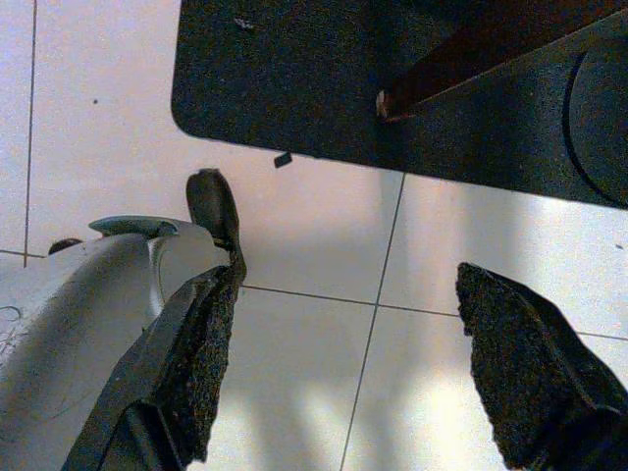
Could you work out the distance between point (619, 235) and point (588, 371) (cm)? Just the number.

82.4

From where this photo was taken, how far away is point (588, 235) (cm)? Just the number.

71.6

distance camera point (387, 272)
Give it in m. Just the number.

0.703

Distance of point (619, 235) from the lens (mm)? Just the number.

720

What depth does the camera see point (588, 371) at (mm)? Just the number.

70

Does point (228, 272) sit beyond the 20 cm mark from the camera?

no

